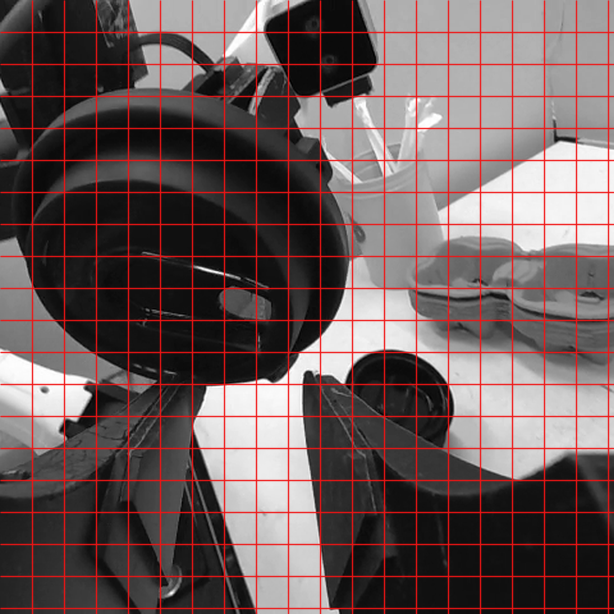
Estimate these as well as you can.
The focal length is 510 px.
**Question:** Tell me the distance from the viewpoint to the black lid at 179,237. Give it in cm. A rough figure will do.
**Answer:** 11 cm

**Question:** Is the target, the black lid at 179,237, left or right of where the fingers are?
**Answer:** Left

